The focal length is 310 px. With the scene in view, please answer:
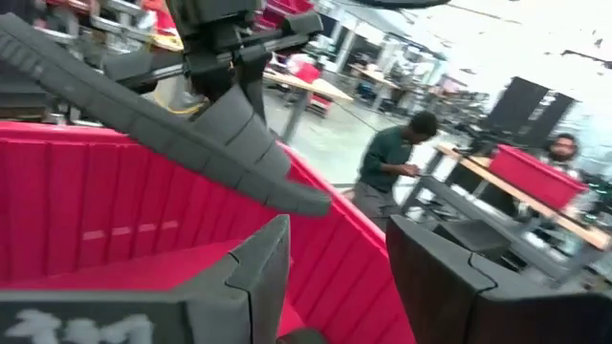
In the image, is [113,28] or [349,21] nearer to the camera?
[113,28]

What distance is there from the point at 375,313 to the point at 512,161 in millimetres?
2161

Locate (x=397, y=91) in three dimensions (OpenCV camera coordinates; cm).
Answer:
(165.0, -151.3, 568.4)

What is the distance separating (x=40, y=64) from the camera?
178mm

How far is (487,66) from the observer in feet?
15.557

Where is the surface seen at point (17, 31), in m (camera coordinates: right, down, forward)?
(-0.164, -0.081, 0.175)

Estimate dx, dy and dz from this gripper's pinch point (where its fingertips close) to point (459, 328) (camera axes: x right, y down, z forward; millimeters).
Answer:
(21, 13, -46)

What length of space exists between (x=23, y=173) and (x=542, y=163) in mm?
2589

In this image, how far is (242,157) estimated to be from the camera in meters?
0.234

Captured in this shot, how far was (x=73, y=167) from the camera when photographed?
322 millimetres

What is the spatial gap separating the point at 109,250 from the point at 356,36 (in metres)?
5.840

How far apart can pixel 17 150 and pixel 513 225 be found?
2817 millimetres

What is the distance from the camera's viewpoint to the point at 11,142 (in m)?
0.278

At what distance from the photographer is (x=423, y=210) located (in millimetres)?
2717

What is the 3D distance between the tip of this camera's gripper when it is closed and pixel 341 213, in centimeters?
31.0

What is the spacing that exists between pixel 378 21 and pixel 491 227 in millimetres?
4701

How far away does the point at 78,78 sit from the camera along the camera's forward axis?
185 mm

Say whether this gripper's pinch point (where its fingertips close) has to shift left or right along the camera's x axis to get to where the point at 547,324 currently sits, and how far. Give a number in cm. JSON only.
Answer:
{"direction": "right", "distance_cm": 2.3}

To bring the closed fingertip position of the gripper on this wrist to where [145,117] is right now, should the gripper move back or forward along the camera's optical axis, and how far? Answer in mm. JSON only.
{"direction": "forward", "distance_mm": 93}

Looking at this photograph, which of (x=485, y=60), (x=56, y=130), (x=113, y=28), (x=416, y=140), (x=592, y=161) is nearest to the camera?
(x=56, y=130)

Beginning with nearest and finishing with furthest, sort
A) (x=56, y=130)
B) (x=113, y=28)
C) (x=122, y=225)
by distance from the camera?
(x=56, y=130), (x=122, y=225), (x=113, y=28)

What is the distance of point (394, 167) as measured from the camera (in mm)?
2206

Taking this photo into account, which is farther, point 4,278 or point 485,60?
point 485,60

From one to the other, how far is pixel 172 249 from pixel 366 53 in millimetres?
5862

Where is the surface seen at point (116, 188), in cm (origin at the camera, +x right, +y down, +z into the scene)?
(-22.6, 1.8, 36.4)

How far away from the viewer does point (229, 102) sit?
0.236 m
